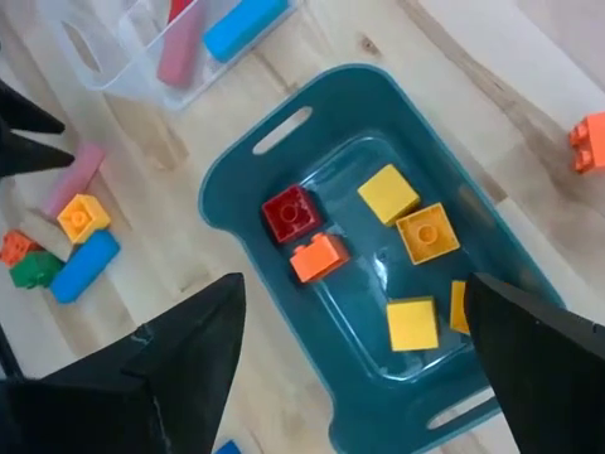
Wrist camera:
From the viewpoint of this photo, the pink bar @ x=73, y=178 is 0.393 m away.
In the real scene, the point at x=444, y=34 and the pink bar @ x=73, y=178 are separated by 0.347 m, point to point.
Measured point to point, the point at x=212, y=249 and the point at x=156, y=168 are 0.094 m apart.
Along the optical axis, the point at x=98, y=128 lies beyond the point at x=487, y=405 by 0.201 m.
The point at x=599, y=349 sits 0.063 m from the camera.
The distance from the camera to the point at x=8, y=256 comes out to 0.406 m.
